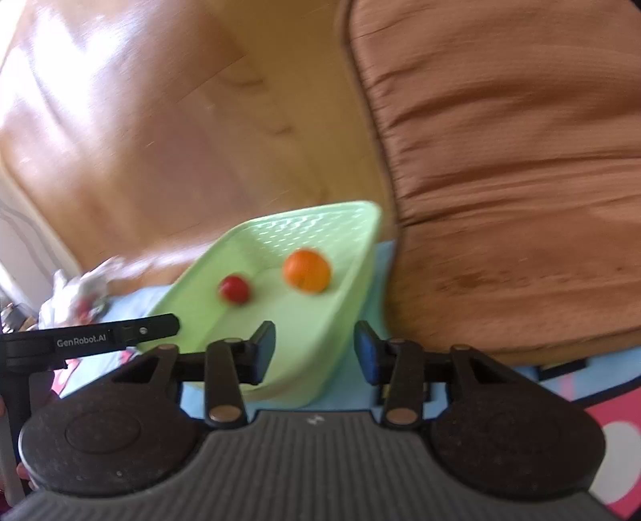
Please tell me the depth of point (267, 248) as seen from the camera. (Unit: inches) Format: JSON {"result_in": 12.0}
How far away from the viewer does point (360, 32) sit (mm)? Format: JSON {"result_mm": 179}
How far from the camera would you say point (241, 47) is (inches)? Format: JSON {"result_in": 8.1}
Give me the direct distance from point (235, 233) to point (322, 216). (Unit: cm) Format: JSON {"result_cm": 10.2}
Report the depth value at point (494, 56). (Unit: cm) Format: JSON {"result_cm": 15.3}
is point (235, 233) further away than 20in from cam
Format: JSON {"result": false}
